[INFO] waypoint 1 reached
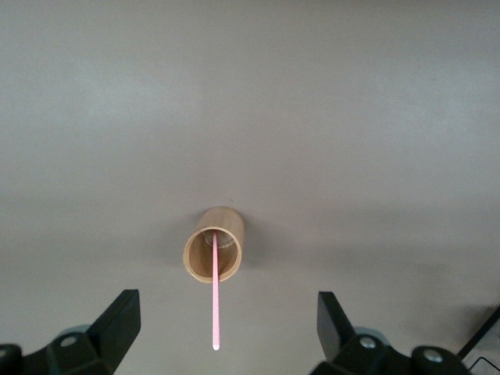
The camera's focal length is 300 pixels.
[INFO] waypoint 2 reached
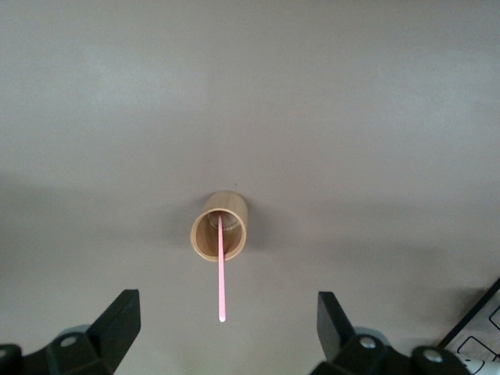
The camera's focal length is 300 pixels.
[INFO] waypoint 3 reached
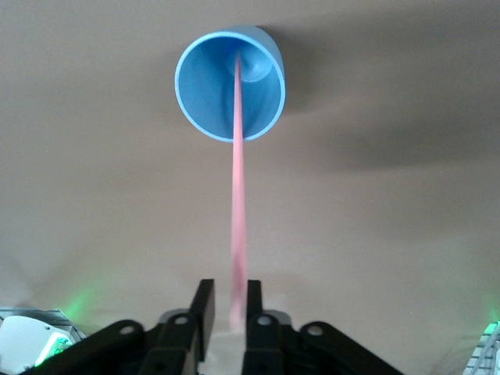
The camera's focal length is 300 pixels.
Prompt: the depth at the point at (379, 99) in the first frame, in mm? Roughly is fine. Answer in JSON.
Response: {"answer_mm": 493}

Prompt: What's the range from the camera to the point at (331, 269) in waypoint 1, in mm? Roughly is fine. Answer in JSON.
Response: {"answer_mm": 542}

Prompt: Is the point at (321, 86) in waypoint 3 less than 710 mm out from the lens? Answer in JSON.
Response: {"answer": true}

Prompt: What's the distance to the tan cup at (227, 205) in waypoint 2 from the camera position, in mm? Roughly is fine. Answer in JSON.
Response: {"answer_mm": 450}

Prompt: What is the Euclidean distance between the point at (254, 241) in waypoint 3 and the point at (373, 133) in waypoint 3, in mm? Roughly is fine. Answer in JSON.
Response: {"answer_mm": 221}

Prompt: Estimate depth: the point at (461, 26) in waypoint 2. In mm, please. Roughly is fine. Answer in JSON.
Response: {"answer_mm": 487}

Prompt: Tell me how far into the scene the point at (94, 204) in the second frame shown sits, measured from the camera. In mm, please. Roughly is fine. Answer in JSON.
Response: {"answer_mm": 555}

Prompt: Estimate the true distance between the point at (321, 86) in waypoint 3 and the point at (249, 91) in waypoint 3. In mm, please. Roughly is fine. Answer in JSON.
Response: {"answer_mm": 73}

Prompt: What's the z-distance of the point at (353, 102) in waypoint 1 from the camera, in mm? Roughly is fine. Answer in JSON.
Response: {"answer_mm": 494}

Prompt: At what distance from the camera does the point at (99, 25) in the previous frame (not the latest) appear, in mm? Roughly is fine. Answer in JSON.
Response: {"answer_mm": 495}

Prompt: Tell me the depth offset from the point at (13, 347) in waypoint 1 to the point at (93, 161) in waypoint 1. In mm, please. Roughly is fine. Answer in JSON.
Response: {"answer_mm": 404}

